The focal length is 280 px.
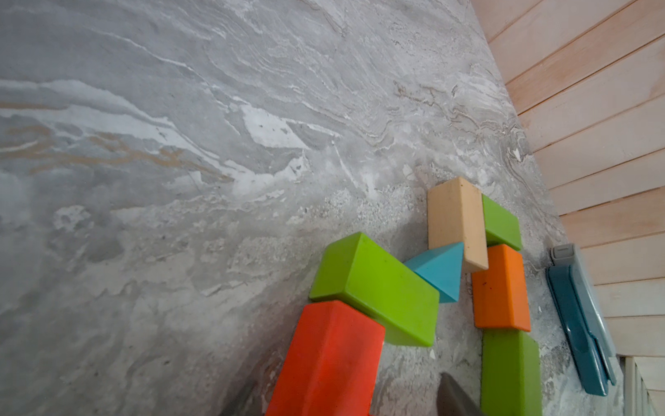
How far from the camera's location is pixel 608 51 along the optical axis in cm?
37.7

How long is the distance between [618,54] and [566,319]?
347 millimetres

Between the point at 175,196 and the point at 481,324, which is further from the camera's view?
the point at 481,324

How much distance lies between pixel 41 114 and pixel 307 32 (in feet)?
0.454

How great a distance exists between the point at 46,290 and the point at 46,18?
3.49 inches

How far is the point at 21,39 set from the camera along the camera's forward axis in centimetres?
10.2

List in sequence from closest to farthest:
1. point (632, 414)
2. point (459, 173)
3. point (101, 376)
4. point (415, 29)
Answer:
point (101, 376)
point (459, 173)
point (415, 29)
point (632, 414)

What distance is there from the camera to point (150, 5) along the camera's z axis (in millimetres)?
131

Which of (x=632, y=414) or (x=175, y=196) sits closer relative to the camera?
(x=175, y=196)

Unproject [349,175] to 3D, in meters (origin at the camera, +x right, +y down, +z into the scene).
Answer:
(0.011, -0.018, 0.171)

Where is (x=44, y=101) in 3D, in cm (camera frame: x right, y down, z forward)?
(-9.4, -3.2, 10.0)

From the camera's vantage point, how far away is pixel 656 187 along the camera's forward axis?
0.383 m

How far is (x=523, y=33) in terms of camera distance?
43.2cm

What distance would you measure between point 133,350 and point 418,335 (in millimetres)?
113

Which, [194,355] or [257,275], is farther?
[257,275]

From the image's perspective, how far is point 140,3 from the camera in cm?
12.9

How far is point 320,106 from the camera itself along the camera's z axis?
0.173 metres

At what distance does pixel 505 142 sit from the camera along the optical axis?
348mm

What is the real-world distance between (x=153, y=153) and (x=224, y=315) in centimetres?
6.5

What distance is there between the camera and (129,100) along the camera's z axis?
0.115 metres

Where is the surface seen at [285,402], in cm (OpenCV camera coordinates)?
(-1.7, 6.9, 10.2)

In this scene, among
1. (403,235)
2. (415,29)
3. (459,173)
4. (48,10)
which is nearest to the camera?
(48,10)

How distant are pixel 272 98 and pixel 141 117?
0.061 metres
